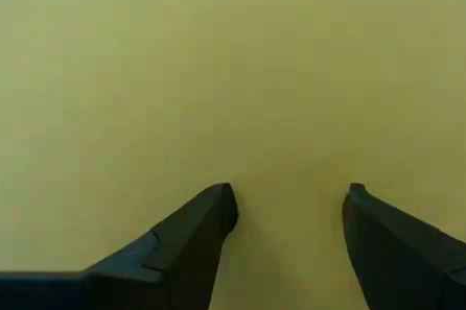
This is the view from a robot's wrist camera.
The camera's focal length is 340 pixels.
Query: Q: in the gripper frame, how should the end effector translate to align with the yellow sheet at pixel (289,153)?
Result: 0.4 centimetres right, 1.4 centimetres up.
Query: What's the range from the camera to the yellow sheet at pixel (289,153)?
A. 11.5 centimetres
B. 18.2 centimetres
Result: A
